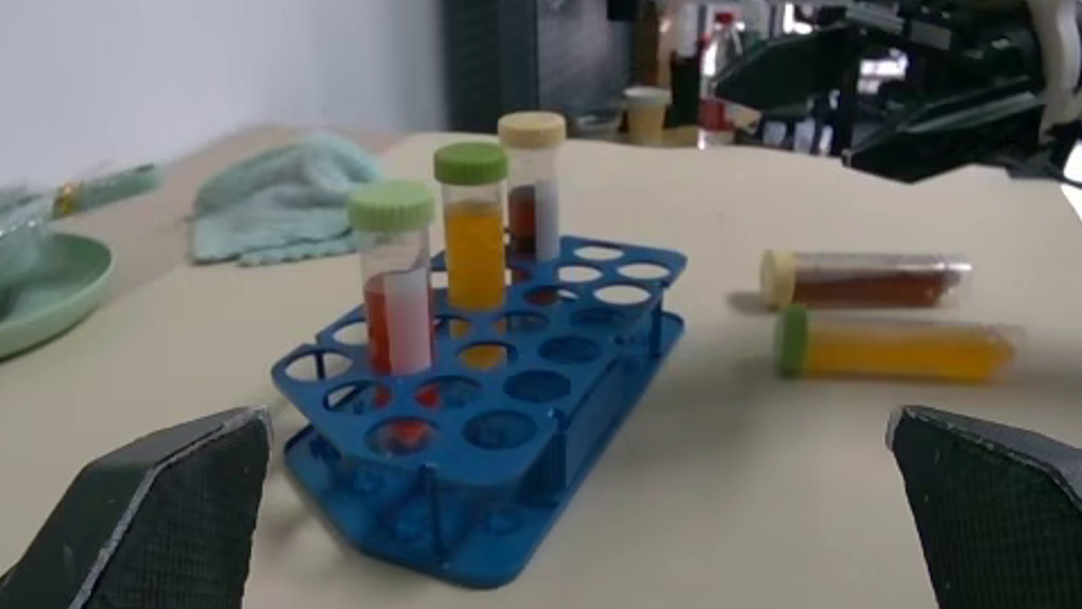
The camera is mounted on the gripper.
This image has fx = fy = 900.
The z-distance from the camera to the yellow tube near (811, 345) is 17.3 in.
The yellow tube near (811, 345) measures 1.1 in across.
